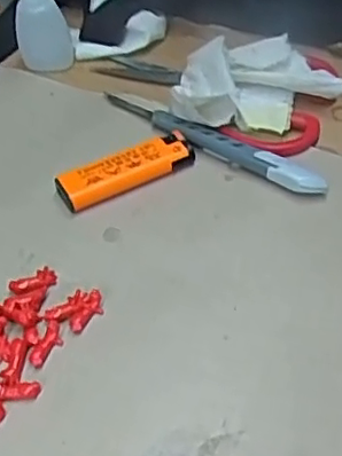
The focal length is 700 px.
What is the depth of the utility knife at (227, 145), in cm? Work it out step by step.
Opposite edges: (106, 94), (326, 192)
Physical size across the view ≈ 14.6 cm
Apparent size = √((326 − 106)² + (192 − 94)²) = 241 px
Distance = focal length × physical size / apparent size = 700 × 14.6 / 241 = 42.4 cm
